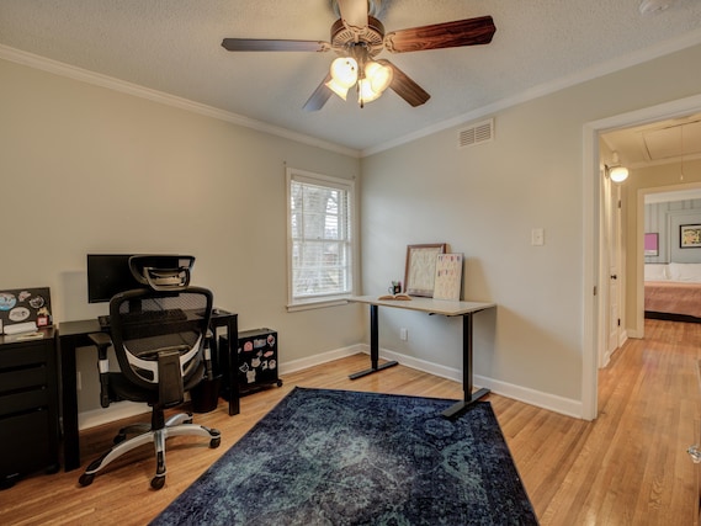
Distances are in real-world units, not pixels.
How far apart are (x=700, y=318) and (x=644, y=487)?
559cm

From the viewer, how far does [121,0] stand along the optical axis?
5.75 ft

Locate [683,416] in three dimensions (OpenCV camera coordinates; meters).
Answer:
(2.46, 1.14, 2.37)

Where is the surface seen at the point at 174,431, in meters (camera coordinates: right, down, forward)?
(-1.08, 1.04, 2.13)

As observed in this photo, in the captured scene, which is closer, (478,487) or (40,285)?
(478,487)

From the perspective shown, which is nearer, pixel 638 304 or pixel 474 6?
pixel 474 6

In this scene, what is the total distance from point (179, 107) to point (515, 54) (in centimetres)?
260

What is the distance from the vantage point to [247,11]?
1808mm

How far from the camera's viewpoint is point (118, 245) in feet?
8.56

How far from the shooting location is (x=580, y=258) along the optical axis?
239 cm

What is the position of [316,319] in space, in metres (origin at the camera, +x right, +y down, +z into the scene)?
(-0.38, 0.63, 3.77)

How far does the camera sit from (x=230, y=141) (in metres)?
3.16

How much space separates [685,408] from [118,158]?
187 inches

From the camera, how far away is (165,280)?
209 centimetres

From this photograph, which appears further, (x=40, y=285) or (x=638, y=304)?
(x=638, y=304)

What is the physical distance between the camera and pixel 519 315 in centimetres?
277

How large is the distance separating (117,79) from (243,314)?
2086 millimetres

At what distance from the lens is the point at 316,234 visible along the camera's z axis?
382cm

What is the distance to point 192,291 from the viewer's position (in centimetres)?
202

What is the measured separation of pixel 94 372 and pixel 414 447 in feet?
7.58

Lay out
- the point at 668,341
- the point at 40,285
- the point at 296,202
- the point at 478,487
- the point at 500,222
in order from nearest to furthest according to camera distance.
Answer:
the point at 478,487 → the point at 40,285 → the point at 500,222 → the point at 296,202 → the point at 668,341

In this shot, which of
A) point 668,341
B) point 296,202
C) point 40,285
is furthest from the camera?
point 668,341

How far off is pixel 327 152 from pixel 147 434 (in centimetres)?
307
